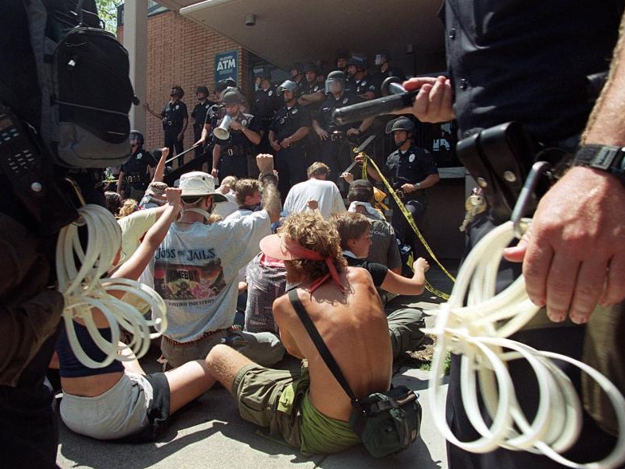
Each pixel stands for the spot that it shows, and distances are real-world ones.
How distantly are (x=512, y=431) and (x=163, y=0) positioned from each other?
39.0 feet

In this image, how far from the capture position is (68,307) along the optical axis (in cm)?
140

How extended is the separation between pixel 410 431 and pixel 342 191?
6393 millimetres

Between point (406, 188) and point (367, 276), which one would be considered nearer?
point (367, 276)

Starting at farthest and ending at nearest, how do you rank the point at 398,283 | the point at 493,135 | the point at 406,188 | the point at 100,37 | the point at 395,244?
the point at 406,188, the point at 395,244, the point at 398,283, the point at 100,37, the point at 493,135

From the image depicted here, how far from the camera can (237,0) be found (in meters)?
8.18

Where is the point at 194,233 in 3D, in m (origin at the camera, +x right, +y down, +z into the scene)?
(-0.88, -0.01, 3.77)

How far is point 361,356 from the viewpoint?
265 centimetres

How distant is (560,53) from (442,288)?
5843mm

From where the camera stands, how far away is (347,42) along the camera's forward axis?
986 cm

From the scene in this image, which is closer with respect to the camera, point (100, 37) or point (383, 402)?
point (100, 37)

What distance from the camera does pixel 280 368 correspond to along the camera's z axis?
4.04 m

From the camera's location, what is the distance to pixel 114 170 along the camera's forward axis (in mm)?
10831

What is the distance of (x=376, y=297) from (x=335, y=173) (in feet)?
19.6

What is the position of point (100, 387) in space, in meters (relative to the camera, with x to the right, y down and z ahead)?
(-1.18, 0.85, 2.76)

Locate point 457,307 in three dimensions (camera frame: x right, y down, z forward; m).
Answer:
(0.33, 0.17, 1.17)

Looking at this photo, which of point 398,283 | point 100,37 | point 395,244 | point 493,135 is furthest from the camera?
point 395,244

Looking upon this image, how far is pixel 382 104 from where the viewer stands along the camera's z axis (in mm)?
1517

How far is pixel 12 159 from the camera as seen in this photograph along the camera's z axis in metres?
1.24

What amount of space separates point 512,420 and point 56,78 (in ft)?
4.72

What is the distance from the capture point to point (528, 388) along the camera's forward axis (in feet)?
3.70

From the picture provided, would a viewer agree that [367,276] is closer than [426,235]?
Yes

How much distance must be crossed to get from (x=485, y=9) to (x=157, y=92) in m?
13.5
